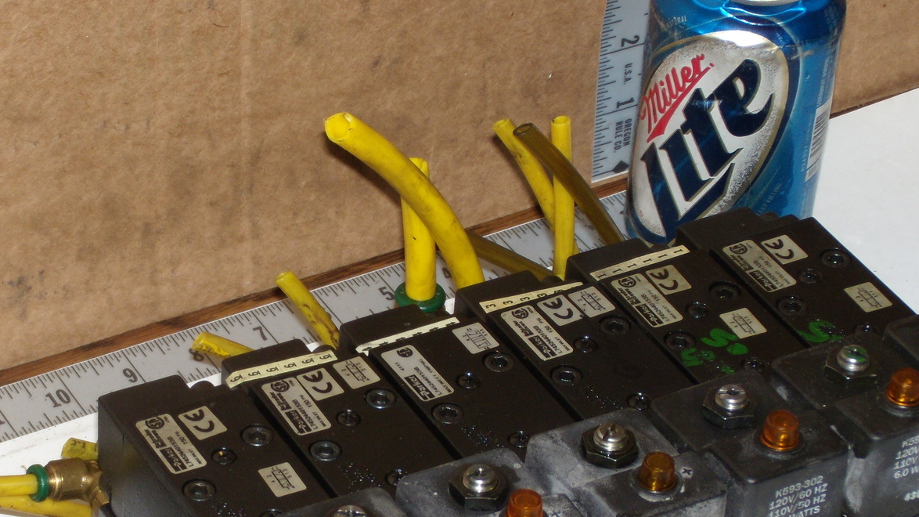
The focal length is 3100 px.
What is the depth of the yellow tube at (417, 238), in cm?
98.1
